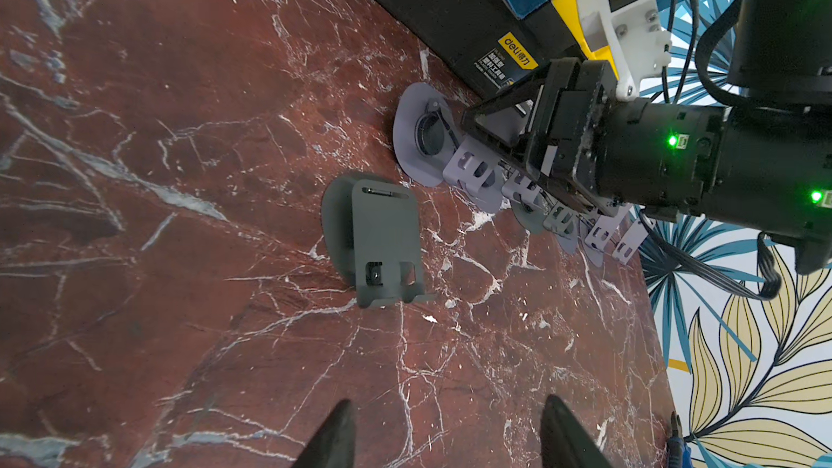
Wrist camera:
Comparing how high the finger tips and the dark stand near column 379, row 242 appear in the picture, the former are lower.
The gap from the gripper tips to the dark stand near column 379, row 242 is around 16.5 cm.
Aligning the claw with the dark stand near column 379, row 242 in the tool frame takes 4.7 cm left and 4.6 cm down.
